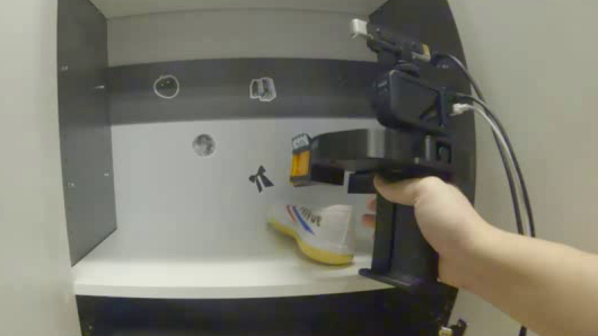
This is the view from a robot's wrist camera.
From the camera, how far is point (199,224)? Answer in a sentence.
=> The camera sees point (199,224) at a depth of 624 millimeters.
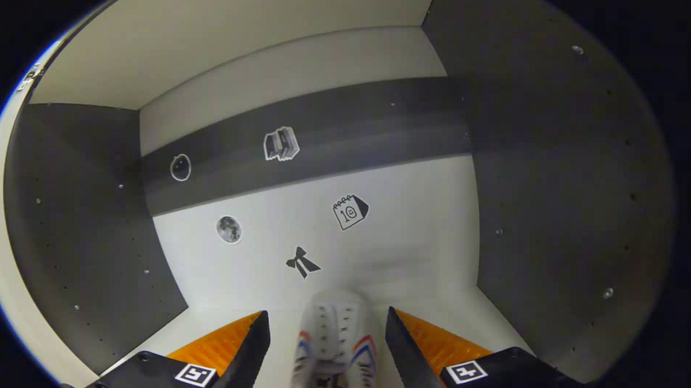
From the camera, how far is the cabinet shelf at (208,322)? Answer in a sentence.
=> The camera sees the cabinet shelf at (208,322) at a depth of 263 millimeters.
